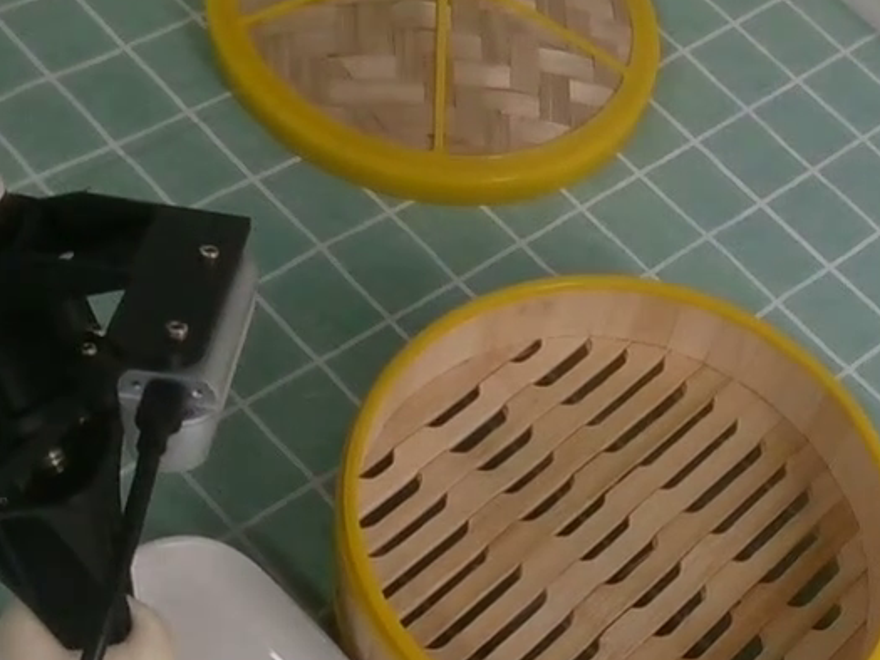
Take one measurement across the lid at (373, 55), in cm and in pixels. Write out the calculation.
Actual span ≈ 21.7 cm
Endpoints: (220, 55), (657, 55)
Span in the image = 657 − 220 = 437 px
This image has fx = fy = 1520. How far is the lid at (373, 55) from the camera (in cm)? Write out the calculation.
Depth = focal length × actual span ÷ span in the image = 1520 × 21.7 ÷ 437 = 75.5 cm
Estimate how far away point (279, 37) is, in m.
0.73
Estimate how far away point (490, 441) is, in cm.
62.7
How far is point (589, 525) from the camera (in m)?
0.62
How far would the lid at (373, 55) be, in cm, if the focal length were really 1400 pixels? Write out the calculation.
Depth = focal length × actual span ÷ span in the image = 1400 × 21.7 ÷ 437 = 69.5 cm
